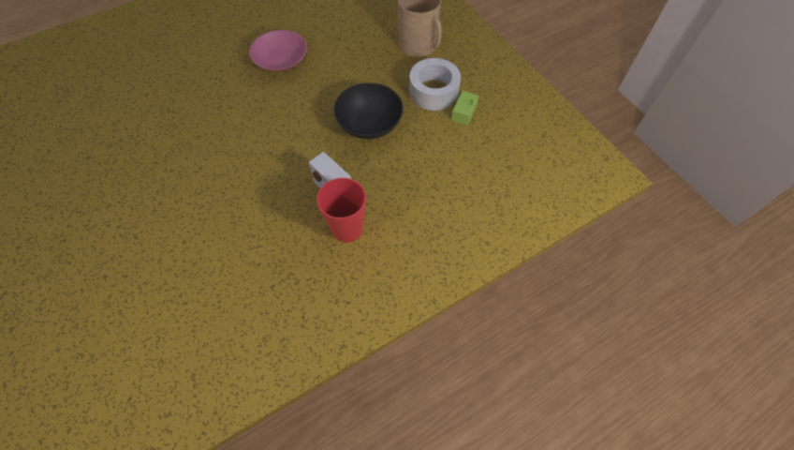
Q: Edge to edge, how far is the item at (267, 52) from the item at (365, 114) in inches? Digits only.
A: 6.3
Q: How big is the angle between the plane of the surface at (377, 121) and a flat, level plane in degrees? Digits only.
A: 1
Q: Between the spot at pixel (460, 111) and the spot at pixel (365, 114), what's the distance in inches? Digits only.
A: 8.3
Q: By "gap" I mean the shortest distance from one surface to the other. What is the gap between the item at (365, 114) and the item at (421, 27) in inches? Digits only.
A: 6.3
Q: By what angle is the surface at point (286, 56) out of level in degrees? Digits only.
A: 0
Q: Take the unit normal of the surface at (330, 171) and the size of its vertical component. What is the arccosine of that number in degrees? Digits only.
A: 0
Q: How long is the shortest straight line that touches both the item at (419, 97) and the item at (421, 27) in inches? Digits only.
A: 1.8
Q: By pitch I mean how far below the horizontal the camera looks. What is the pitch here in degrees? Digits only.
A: 61
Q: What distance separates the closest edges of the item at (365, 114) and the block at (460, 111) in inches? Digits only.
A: 4.3
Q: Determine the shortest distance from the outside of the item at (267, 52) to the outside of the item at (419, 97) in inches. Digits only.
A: 10.1
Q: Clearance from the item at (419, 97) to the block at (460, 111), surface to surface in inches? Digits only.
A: 0.4
